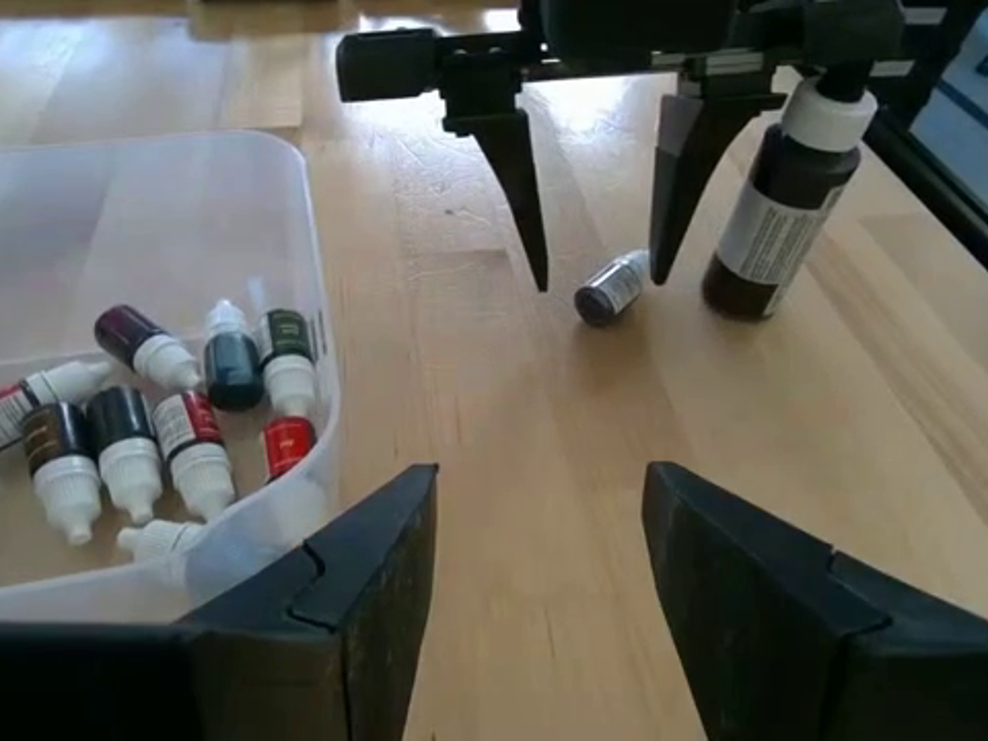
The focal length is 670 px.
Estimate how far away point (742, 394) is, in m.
0.264
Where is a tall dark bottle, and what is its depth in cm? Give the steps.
Pixel: (807, 161)
Edge pixels: (719, 311), (860, 65)
Span in the image = √((860 - 719)² + (311 - 65)²) = 284 px
Actual span ≈ 10.2 cm
Depth = focal length · actual span / span in the image = 670 · 10.2 / 284 = 24.1 cm
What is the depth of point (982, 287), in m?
0.312
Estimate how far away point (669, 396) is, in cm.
26.1
